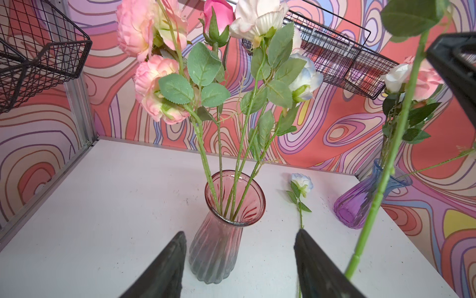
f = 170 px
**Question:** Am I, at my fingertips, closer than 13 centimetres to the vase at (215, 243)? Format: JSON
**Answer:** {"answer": false}

